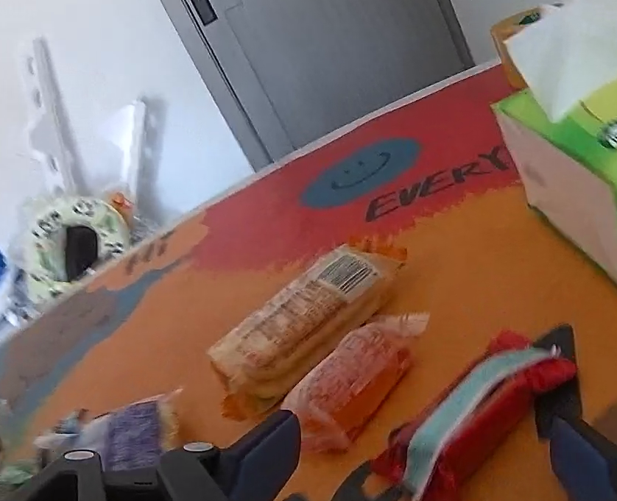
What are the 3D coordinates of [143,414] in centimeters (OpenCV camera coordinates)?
(-7.8, 7.2, 23.7)

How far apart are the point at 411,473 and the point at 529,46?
0.533 ft

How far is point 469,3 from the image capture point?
1580 mm

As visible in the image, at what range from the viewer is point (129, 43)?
67.85 inches

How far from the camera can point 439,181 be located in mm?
329

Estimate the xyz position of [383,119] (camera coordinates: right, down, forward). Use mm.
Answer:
(65, -118, 483)

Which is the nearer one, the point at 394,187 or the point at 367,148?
the point at 394,187

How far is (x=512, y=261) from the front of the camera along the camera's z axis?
232 mm

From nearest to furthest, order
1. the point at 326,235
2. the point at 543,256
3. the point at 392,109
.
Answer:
1. the point at 543,256
2. the point at 326,235
3. the point at 392,109

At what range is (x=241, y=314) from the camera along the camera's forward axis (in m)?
0.32

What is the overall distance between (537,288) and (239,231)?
10.39 inches

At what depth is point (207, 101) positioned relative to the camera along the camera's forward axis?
1.83 meters

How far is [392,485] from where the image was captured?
0.553 feet

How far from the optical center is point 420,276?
25.7 cm

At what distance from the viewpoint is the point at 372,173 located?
39.0cm

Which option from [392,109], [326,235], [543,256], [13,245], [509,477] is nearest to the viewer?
[509,477]

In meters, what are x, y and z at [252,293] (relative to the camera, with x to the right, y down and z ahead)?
(-0.034, 0.025, 0.331)

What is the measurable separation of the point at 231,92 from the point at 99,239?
0.66 metres

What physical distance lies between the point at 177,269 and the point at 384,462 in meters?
0.29

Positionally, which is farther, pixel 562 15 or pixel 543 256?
pixel 543 256

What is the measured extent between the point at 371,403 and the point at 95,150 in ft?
6.19

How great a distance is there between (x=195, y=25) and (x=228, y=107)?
311mm

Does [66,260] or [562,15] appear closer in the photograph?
[562,15]
